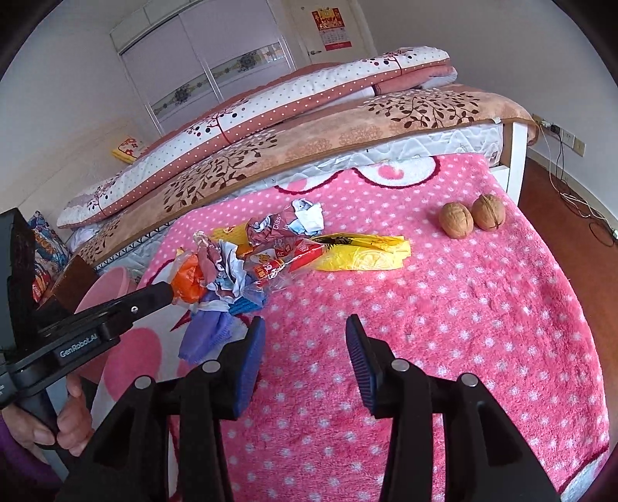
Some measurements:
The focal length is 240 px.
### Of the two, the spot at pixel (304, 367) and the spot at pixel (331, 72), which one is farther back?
the spot at pixel (331, 72)

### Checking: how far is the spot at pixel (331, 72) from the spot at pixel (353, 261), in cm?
69.0 centimeters

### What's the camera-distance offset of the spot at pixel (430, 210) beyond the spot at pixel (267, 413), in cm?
8.6 centimeters

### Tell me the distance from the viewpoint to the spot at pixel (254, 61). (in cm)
182.5 centimeters

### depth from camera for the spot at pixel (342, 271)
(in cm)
21.3 centimeters

